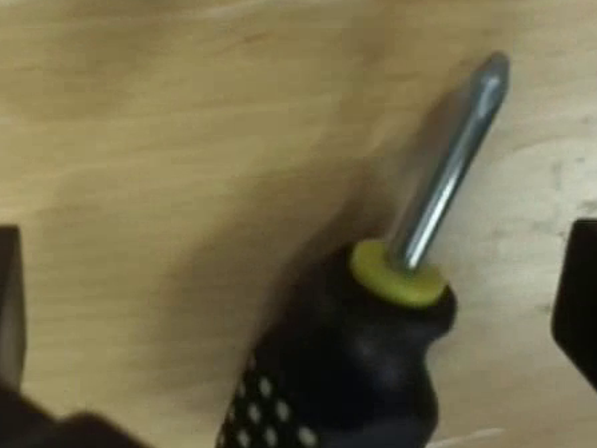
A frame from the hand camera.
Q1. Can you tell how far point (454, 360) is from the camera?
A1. About 262 mm.

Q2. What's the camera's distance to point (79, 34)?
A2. About 195 mm.

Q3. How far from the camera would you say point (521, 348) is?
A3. About 264 mm.

